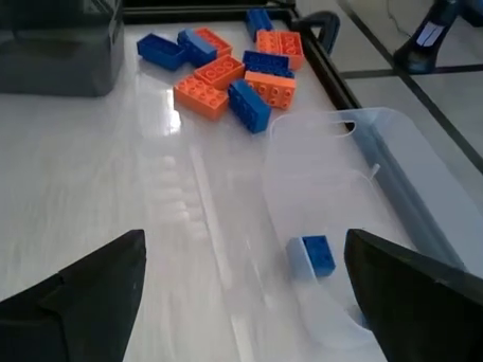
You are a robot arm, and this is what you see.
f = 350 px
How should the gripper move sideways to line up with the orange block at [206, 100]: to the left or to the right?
left
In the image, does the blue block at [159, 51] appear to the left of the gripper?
yes
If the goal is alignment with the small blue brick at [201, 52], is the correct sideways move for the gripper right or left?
left
